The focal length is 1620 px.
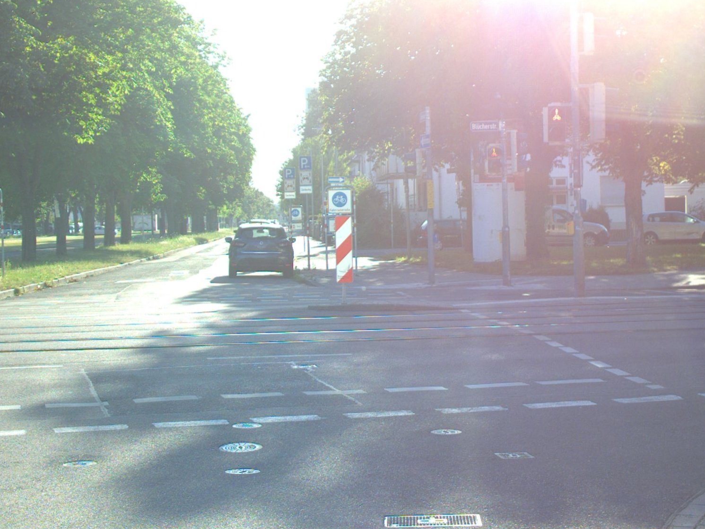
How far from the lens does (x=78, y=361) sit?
1641cm

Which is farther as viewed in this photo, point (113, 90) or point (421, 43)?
point (113, 90)

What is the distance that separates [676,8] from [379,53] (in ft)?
57.1

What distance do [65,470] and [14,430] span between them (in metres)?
1.78

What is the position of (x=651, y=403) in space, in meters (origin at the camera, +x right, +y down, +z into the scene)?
(2.30, 1.06, 12.47)

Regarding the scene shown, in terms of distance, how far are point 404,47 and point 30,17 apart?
11023mm

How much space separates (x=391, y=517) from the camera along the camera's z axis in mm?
8318

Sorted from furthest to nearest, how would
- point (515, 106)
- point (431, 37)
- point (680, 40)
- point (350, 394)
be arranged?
point (431, 37)
point (515, 106)
point (680, 40)
point (350, 394)

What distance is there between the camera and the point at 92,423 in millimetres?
11947

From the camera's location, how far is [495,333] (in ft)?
61.6

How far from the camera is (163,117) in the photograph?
68.7 metres

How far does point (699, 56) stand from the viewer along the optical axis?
3168 cm

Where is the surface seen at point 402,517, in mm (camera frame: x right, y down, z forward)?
(253, 1283, 8274)

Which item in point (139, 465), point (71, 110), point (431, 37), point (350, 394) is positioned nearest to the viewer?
point (139, 465)

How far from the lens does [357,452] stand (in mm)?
10455

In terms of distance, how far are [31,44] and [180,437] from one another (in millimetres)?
27680

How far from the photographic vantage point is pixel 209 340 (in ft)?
60.9

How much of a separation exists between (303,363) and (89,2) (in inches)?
1298

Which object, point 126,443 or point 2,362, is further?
point 2,362

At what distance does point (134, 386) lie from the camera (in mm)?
14168

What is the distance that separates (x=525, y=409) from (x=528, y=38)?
71.8 feet

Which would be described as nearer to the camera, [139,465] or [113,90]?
[139,465]

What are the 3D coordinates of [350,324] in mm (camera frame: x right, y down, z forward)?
(-28, 773, 21108)
